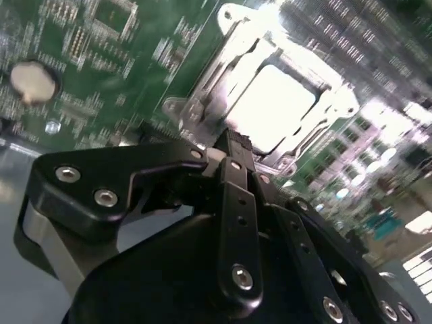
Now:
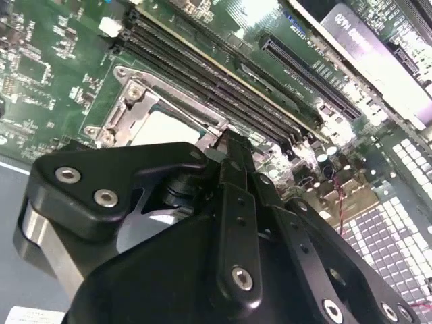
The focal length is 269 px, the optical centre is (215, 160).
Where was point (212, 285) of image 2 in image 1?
on the gripper
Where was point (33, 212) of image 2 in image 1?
on the gripper
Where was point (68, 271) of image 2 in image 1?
on the gripper
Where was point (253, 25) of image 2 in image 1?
out of view
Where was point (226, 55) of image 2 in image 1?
out of view
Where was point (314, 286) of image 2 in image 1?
on the gripper
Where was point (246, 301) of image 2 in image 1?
on the gripper
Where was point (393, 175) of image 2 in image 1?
out of view
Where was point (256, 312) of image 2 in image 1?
on the gripper
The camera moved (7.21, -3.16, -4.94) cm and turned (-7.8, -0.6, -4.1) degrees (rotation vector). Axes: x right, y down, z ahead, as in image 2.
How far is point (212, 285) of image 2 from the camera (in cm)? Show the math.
Same point in image 1: it moves with the camera, so can't triangulate
Depth by eye ≈ 6.3 cm
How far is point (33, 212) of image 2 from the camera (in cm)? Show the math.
Same point in image 1: it moves with the camera, so can't triangulate
Depth by eye ≈ 7.1 cm
